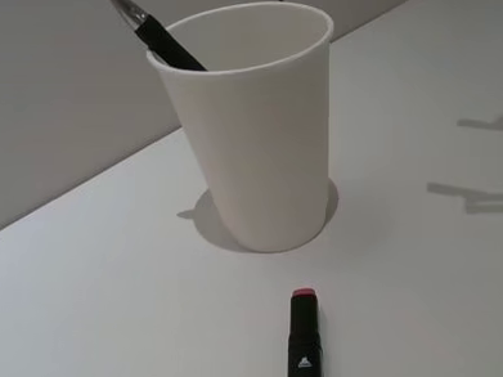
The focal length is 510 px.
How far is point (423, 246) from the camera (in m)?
0.290
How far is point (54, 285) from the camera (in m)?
0.293
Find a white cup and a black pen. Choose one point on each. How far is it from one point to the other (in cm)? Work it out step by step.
White cup: pixel (252, 113), depth ≈ 21.9 cm
Black pen: pixel (142, 22), depth ≈ 21.9 cm
Difference across the image ≈ 6.3 cm
Depth difference = 21.9 − 21.9 = 0.0 cm
Total distance = √(difference across the image² + depth difference²) = √(6.3² + 0.0²) = 6.3 cm
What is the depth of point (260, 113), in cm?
21.9
